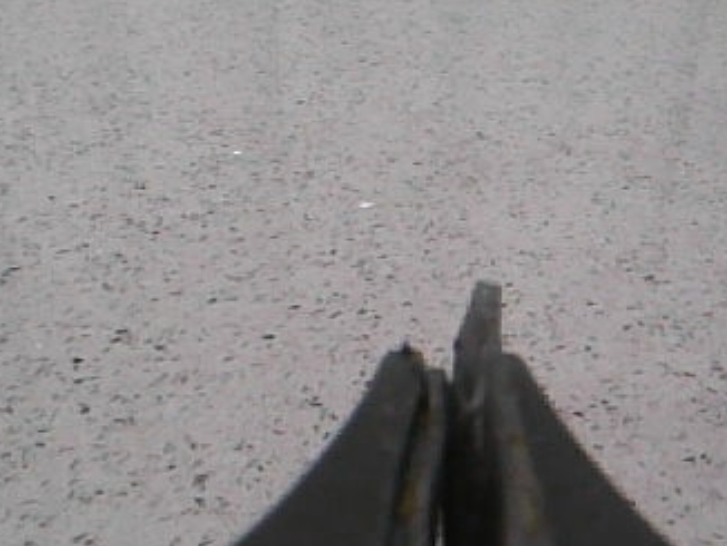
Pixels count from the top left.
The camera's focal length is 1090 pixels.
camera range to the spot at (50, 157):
349 millimetres
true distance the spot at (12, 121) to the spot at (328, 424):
190 millimetres
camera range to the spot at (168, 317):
272 millimetres
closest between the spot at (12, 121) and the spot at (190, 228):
the spot at (190, 228)
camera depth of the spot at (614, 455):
229 millimetres
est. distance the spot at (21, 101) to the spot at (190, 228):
111 millimetres
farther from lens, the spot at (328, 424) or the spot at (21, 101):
the spot at (21, 101)
